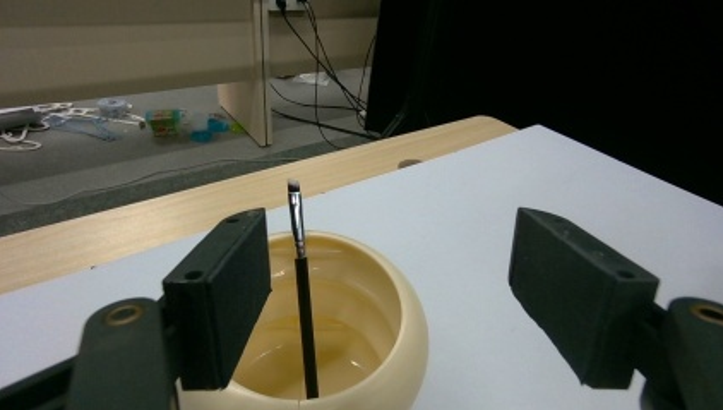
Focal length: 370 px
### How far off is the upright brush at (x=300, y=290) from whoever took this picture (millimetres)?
165mm, roughly.

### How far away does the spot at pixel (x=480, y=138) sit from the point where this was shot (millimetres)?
The spot at pixel (x=480, y=138) sits about 573mm away.

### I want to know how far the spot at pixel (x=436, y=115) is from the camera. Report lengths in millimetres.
1433mm from the camera.

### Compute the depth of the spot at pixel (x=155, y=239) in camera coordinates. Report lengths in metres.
About 0.332m.

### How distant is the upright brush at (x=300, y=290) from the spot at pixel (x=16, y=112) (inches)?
Somewhere around 88.0in.

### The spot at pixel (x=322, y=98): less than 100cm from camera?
No

